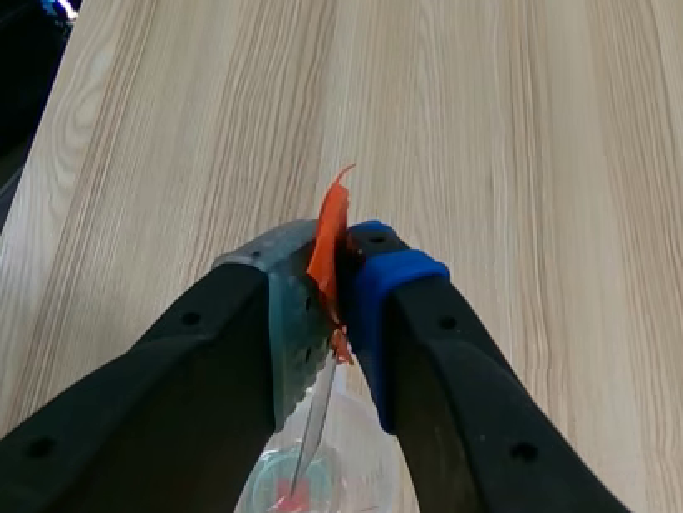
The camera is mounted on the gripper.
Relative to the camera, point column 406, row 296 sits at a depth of 0.099m.
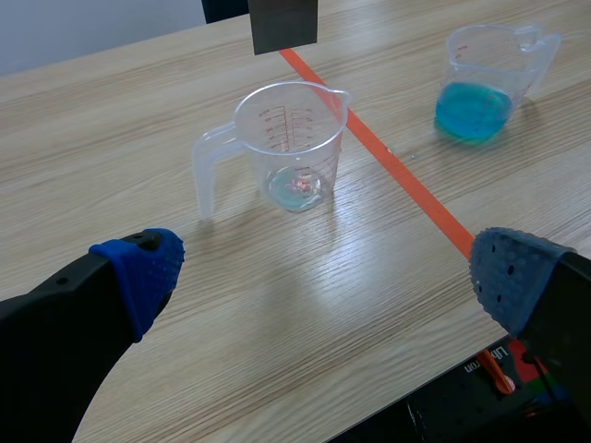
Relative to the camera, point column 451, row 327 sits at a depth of 0.275m.
